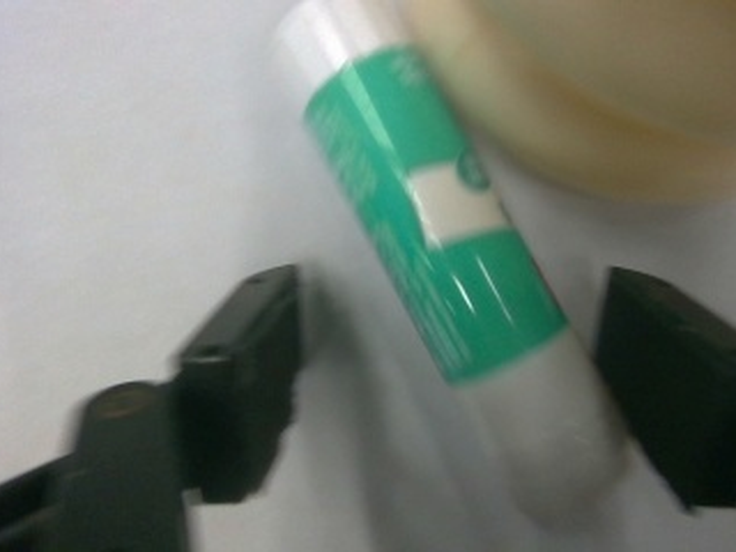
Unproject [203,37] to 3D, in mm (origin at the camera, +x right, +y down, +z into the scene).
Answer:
(-36, -52, 111)

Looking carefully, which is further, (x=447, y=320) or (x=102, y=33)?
(x=102, y=33)

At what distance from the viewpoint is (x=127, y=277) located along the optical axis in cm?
10.9

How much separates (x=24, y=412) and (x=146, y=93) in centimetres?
7.2

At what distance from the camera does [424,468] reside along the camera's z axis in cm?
10.3

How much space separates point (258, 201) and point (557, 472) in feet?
0.25

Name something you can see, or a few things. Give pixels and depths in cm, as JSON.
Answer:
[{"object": "stick", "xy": [435, 265], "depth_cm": 7.1}]

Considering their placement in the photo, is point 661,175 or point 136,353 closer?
point 661,175

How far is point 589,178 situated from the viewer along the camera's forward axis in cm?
8.5

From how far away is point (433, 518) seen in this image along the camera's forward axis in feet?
0.34

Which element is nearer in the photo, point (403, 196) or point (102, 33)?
point (403, 196)

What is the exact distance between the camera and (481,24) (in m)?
0.07

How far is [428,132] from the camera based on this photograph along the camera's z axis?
3.34 inches

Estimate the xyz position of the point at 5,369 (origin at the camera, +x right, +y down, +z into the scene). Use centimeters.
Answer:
(-7.6, 2.0, 10.9)

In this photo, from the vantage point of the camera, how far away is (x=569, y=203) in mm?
104

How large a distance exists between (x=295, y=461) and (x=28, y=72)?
0.10 metres

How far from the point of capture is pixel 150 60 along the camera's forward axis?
0.11 m
